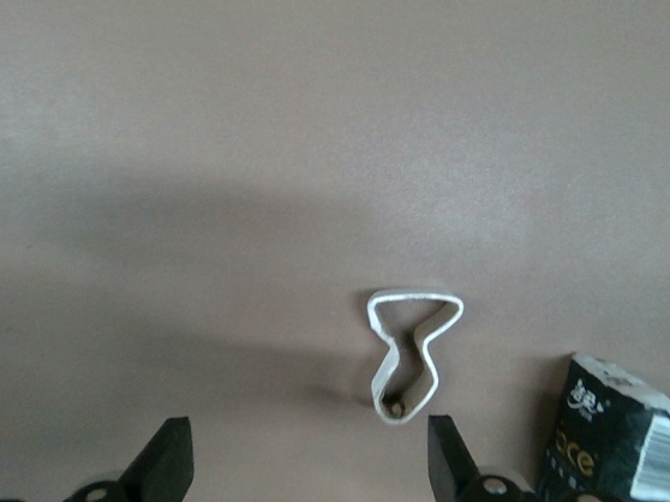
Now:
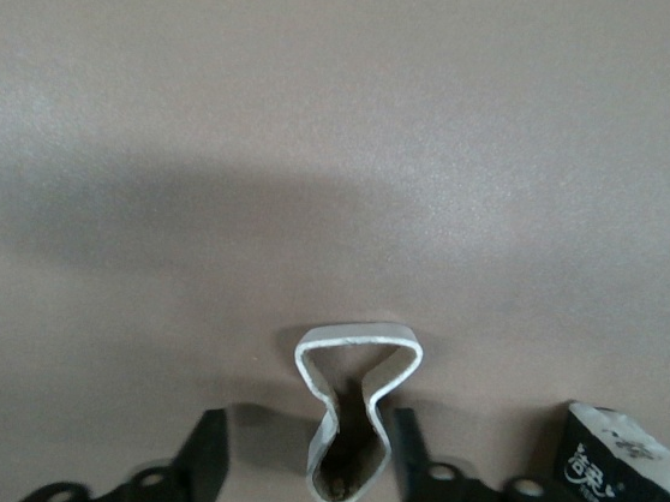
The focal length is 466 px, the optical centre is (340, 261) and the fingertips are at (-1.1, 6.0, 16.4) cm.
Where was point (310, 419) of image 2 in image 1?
[375, 357]
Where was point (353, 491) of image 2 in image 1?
[408, 411]
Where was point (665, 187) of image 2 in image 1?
[648, 189]
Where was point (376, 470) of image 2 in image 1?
[426, 394]
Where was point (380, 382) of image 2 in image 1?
[430, 329]
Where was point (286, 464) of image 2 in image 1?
[355, 393]
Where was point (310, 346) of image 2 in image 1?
[380, 300]
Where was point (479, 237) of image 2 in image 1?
[505, 224]
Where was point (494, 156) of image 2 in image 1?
[517, 163]
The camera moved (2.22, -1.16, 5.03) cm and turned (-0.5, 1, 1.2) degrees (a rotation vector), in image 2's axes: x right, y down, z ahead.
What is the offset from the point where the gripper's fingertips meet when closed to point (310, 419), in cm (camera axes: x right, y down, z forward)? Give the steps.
In image 1: (375, 357)
Lens distortion: small
With the camera's turn undone = (375, 357) rotated by (0.5, -1, -1.2) degrees = (369, 352)
Shift in y = 352 - 419 = -67 px
Pixels from centre = 352 - 261 = 91 px
Depth = (focal length * move down - pixels from centre * move ahead) / shift = (466 * (-1.16) - 91 * 5.03) / (-67) = (-540.56 - 457.73) / (-67) = -998.29 / (-67) = 14.9 cm
Right of the camera = (x - centre x) * depth / focal length = (310 - 340) * 14.9 / 466 = -1.0 cm
Down from the camera = (y - centre y) * depth / focal length = (419 - 261) * 14.9 / 466 = 5.1 cm
From the fingertips = (right, down, depth) - fingertips = (-1.0, 5.1, 14.9) - (-1.1, 6.0, 16.4) = (0.1, -0.9, -1.5) cm
Between the fingers? maybe
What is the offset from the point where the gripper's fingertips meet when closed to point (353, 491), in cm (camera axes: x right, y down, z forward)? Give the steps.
In image 1: (408, 411)
Lens distortion: small
With the camera's turn undone = (408, 411) rotated by (0.5, -1, -1.2) degrees = (403, 405)
Shift in y = 405 - 491 = -86 px
Pixels from centre = 405 - 261 = 144 px
Depth = (focal length * move down - pixels from centre * move ahead) / shift = (466 * (-1.16) - 144 * 5.03) / (-86) = (-540.56 - 724.32) / (-86) = -1264.88 / (-86) = 14.7 cm
Right of the camera = (x - centre x) * depth / focal length = (353 - 340) * 14.7 / 466 = 0.4 cm
Down from the camera = (y - centre y) * depth / focal length = (491 - 261) * 14.7 / 466 = 7.3 cm
From the fingertips = (right, down, depth) - fingertips = (0.4, 7.3, 14.7) - (-1.1, 6.0, 16.4) = (1.5, 1.3, -1.7) cm
Between the fingers? maybe
